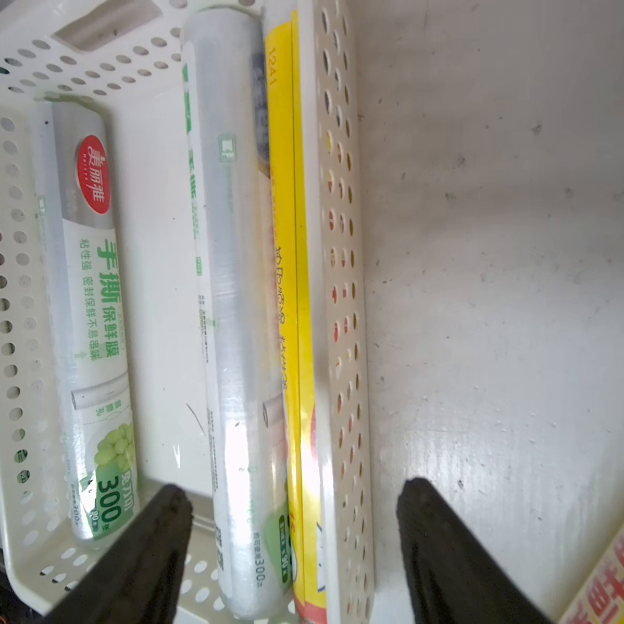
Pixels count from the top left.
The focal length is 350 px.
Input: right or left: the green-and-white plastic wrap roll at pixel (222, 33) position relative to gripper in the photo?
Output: Left
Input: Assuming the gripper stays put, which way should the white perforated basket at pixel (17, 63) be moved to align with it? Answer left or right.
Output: Right
